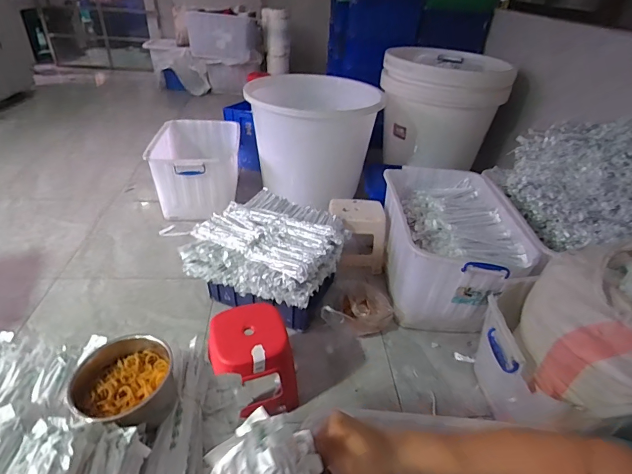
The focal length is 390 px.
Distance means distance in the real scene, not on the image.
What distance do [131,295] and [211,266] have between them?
0.511 metres

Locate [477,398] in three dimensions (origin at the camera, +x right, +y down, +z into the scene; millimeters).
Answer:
(622, 620, 1488)

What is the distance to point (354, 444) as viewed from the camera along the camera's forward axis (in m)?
0.357

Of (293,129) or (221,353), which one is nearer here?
(221,353)

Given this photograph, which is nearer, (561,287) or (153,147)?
(561,287)

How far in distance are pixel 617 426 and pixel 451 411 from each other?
1.653ft

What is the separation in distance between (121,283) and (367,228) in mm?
1200

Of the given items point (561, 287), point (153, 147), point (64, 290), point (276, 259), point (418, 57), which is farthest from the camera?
point (418, 57)

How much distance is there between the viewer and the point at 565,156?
5.557ft

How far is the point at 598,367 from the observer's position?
3.325 feet

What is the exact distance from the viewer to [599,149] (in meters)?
1.559

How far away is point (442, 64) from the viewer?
2.503 metres

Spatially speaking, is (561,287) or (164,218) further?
(164,218)

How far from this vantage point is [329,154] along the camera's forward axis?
90.72 inches

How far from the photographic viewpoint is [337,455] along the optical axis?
0.356 meters

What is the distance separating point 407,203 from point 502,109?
3.036ft

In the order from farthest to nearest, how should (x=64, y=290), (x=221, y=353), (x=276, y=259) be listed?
(x=64, y=290) → (x=276, y=259) → (x=221, y=353)

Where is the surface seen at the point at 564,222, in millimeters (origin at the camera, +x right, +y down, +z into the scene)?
(1060, -62, 1651)

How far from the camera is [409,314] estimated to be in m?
1.712

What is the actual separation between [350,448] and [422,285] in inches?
51.01

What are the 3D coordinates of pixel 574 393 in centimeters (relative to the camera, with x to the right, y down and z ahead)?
(77.7, 47.0, 116.1)

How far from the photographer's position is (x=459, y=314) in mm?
1638

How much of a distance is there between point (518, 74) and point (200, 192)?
6.821 ft
